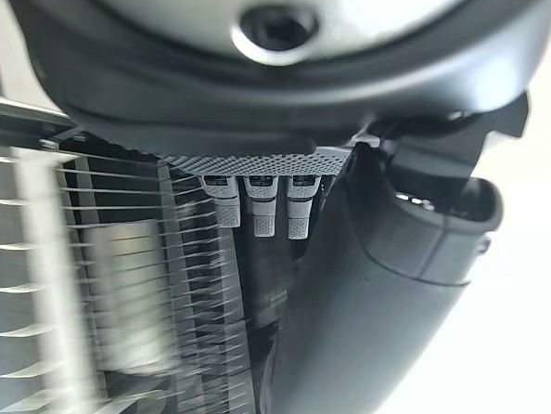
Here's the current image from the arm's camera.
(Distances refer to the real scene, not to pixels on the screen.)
The distance of the point at (275,390) from the point at (335,300) is about 45 millimetres.
Between the point at (308,128) and the point at (301,326), the one closer to the camera is the point at (308,128).
From the lens, the point at (335,300) is about 74 millimetres away.
Looking through the camera, the point at (302,376) is about 85 millimetres away.
The distance from the camera to the point at (275,390) comes out to 93 millimetres.
The point at (364,381) and the point at (302,376) sit about 19 millimetres from each other.
